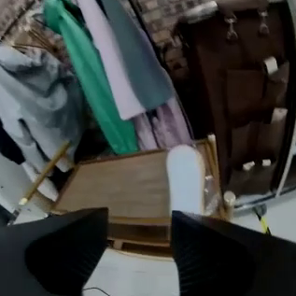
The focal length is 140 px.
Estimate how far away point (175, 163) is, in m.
0.44
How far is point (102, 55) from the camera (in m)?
0.39
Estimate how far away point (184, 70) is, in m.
0.79
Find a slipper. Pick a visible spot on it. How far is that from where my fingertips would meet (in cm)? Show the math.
Where the fingertips would meet: at (133, 207), depth ≈ 10.7 cm
Slipper: at (184, 180), depth ≈ 37.5 cm
Ahead = object depth − fingertip depth = 37.5 − 10.7 = 26.8 cm
Right of the fingertips ≈ 12.4 cm
Down from the fingertips ≈ 5.6 cm
Distance = √(ahead² + right² + down²) = √(26.8² + 12.4² + 5.6²) = 30.1 cm
